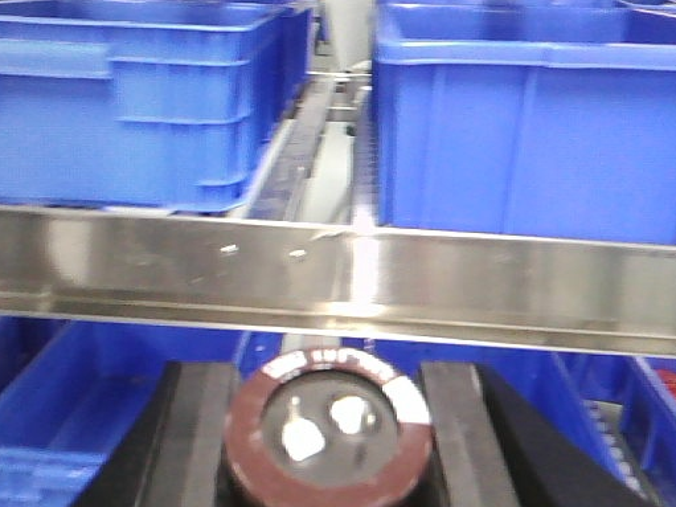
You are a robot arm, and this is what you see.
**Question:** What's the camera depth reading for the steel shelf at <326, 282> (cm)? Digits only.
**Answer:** 54.3

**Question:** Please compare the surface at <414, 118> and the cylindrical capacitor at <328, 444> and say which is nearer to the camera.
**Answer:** cylindrical capacitor at <328, 444>

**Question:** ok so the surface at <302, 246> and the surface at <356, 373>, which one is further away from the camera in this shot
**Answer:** surface at <302, 246>

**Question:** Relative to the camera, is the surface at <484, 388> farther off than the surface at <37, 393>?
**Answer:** No

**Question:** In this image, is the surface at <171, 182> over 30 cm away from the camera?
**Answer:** Yes

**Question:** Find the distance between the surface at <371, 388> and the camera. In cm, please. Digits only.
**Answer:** 10.0

